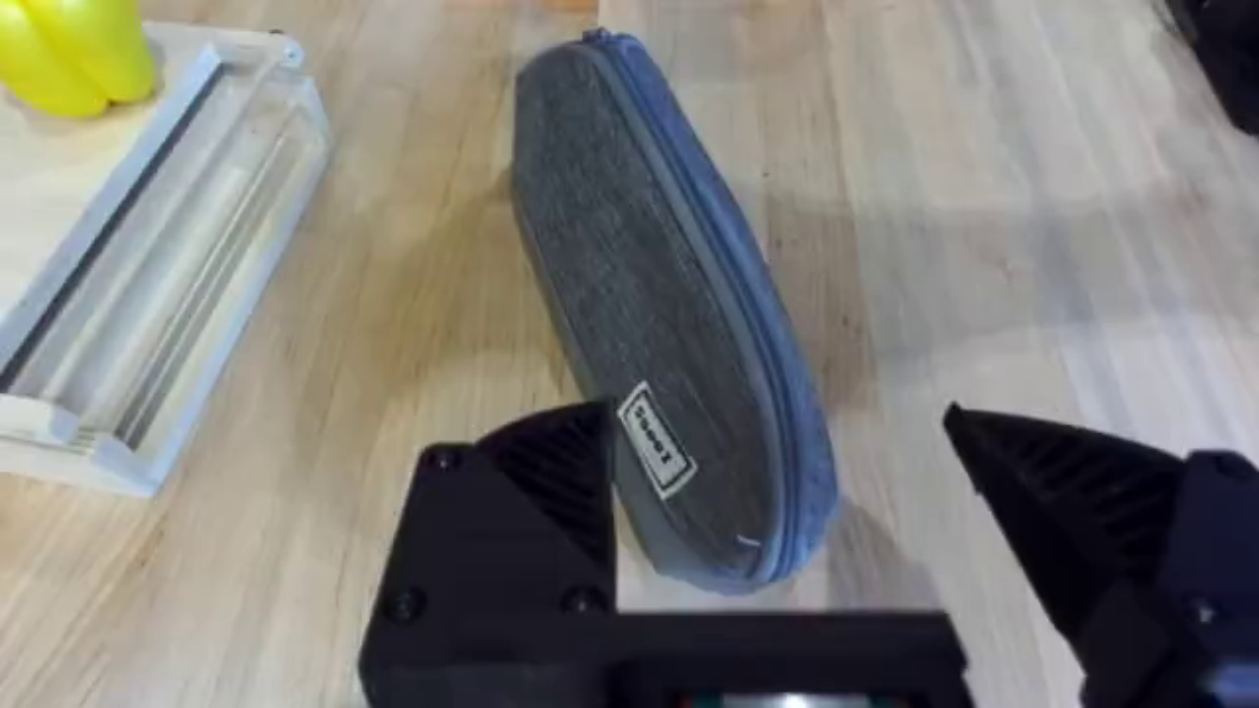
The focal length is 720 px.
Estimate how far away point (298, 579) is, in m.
0.255
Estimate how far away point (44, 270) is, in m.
0.239
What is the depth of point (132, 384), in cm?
26.2
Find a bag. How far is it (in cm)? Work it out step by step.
Position in the image: (640, 244)
Edge pixels: (568, 44), (768, 580)
Size in pixels = √((768 - 568)² + (580 - 44)²) = 572 px
Actual size ≈ 18.5 cm
Distance = focal length × actual size / size in pixels = 720 × 18.5 / 572 = 23.3 cm
